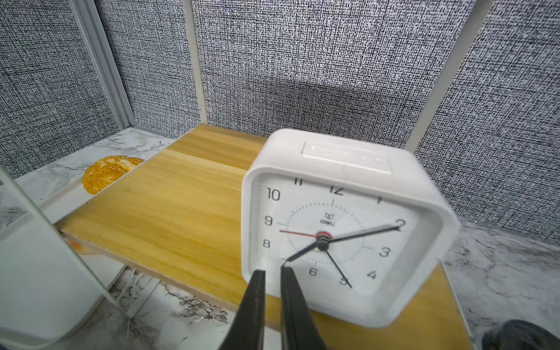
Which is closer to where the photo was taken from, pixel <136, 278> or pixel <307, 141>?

Pixel <307, 141> is in front.

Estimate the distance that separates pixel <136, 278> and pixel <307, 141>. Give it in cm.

It comes to 32.9 centimeters.

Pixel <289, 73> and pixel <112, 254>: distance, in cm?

My estimate is 41.9 centimeters.

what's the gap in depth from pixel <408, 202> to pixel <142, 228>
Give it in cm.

Depth difference is 8.0 centimeters.

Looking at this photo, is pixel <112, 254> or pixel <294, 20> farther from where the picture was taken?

It would be pixel <294, 20>.

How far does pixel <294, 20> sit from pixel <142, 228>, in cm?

It's about 41.6 centimeters.

